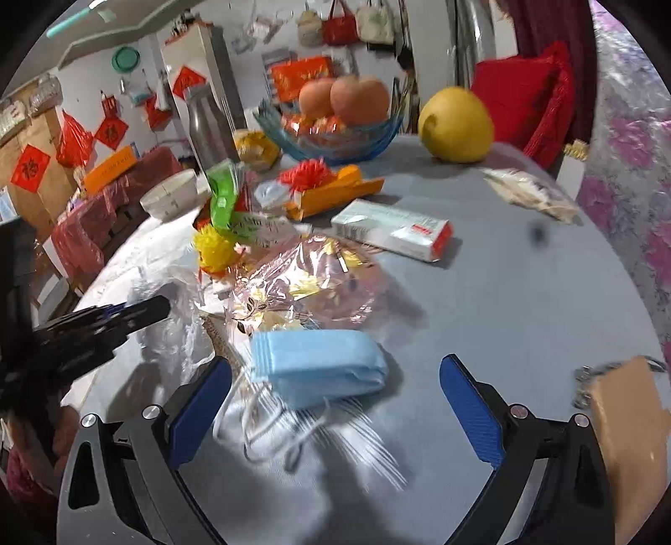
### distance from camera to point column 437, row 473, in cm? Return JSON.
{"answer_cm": 9.8}

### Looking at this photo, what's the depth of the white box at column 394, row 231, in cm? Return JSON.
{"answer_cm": 20.6}

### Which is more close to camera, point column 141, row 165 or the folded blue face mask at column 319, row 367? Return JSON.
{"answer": "folded blue face mask at column 319, row 367"}

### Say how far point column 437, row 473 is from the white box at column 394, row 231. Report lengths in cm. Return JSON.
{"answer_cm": 17.7}

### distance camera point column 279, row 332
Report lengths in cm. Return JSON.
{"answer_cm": 12.9}

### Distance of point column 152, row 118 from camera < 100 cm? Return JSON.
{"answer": false}

